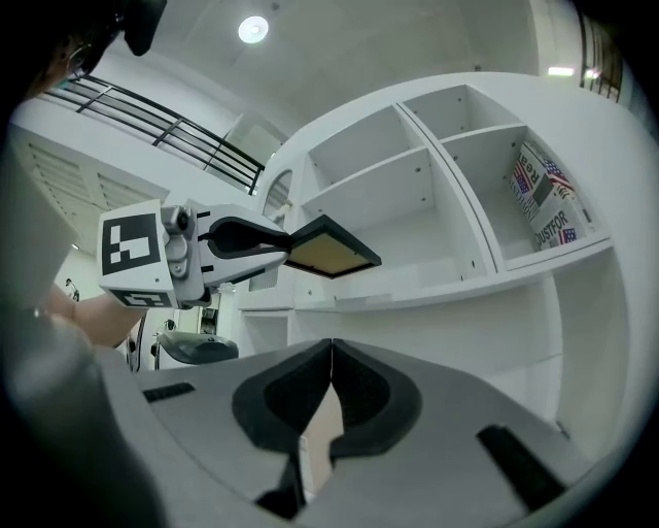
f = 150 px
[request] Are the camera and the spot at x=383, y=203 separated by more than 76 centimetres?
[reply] no
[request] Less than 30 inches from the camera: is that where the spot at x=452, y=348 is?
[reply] yes
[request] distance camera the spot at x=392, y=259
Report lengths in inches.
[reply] 20.1 inches
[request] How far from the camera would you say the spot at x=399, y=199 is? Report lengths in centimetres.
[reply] 45.3 centimetres
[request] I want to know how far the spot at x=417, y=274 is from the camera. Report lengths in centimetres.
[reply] 45.0 centimetres
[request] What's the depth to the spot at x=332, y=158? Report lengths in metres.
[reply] 0.617 metres
